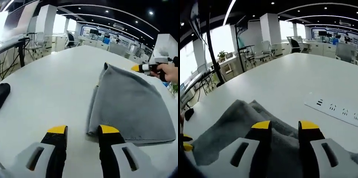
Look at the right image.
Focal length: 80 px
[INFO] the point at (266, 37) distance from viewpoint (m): 3.499
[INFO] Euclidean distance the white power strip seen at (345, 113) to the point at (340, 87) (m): 0.126
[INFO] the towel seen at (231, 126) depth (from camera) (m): 0.175
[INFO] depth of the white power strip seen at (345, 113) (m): 0.123
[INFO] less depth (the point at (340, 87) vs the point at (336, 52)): point at (340, 87)
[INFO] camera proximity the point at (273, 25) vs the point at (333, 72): point at (333, 72)
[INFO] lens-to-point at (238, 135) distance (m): 0.155
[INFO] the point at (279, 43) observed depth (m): 3.348
